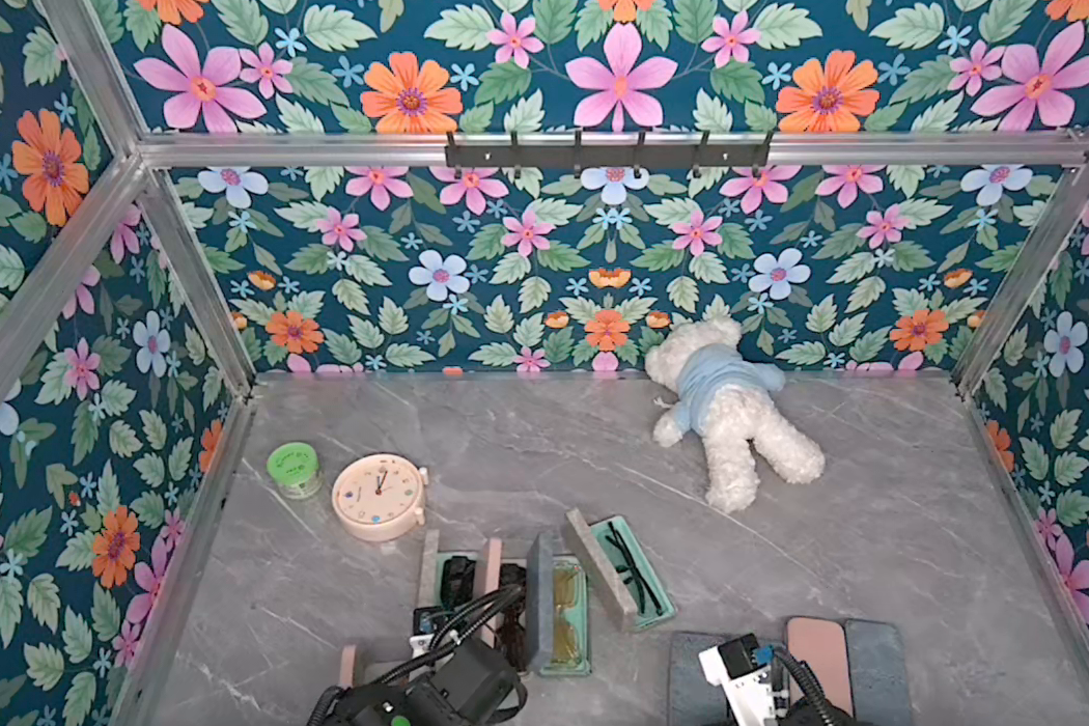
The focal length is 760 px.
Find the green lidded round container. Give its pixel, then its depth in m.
(294, 467), 1.051 m
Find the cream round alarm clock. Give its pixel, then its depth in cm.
(378, 496), 104.7 cm
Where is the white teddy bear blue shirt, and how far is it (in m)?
(715, 387), 1.083 m
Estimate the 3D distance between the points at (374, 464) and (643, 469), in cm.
38.6
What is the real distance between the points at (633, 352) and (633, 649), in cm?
49.7
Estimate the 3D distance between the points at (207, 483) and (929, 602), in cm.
104.1
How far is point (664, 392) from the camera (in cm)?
118.7
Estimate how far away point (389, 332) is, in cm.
120.1
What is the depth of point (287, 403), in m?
1.220
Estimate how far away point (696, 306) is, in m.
1.164
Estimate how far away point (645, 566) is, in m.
0.991
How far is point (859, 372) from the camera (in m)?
1.271
